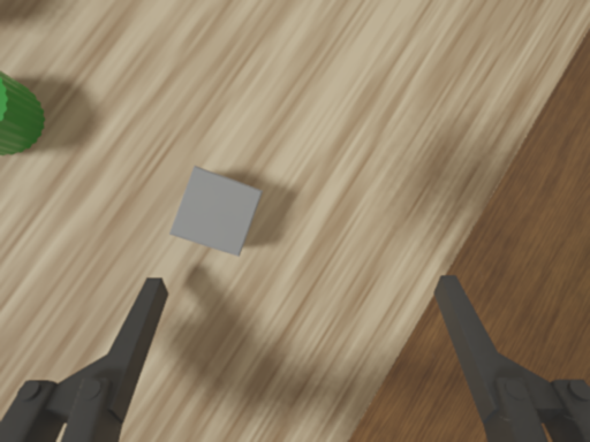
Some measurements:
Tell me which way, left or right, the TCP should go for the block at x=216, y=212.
Left.
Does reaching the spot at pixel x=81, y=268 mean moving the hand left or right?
Left.
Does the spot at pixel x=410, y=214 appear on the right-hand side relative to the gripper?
Yep.
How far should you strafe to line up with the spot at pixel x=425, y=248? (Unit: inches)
2.2 inches right.
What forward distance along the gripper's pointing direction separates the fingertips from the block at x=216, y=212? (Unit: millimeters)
12 millimeters.
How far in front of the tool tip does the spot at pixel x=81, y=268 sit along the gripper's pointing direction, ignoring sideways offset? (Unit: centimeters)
0.8 centimeters.
